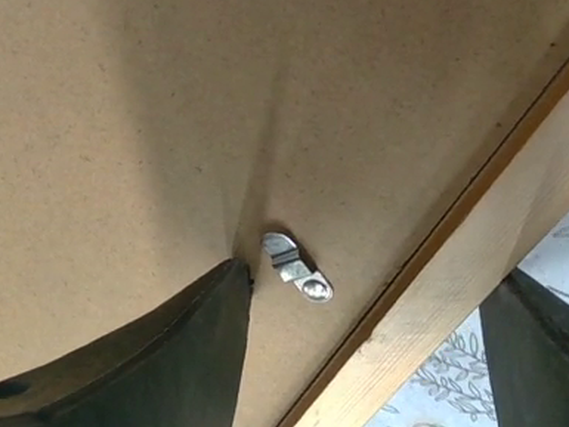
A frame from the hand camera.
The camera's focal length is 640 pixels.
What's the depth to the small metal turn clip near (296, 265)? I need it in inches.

Estimated at 5.7 in.

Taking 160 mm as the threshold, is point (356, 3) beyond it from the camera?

No

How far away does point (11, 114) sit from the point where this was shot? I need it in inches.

5.6 in from the camera.

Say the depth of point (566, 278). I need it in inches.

Estimated at 5.6 in.

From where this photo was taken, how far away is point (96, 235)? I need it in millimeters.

The depth is 159 mm.

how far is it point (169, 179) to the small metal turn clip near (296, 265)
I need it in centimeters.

Around 3.4 cm.

